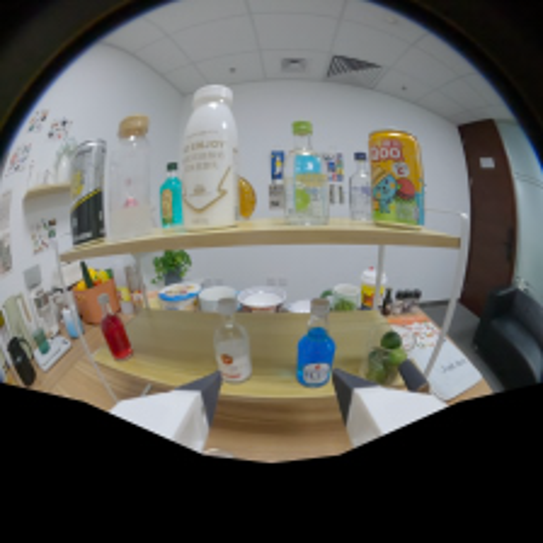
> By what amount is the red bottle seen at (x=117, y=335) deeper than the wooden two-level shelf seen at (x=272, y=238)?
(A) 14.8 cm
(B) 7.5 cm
(B) 7.5 cm
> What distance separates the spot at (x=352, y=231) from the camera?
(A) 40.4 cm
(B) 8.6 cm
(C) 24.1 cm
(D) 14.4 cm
(D) 14.4 cm
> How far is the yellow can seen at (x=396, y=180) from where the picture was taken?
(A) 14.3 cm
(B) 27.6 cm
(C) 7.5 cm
(A) 14.3 cm
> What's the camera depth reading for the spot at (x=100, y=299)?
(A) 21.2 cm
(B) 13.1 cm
(A) 21.2 cm
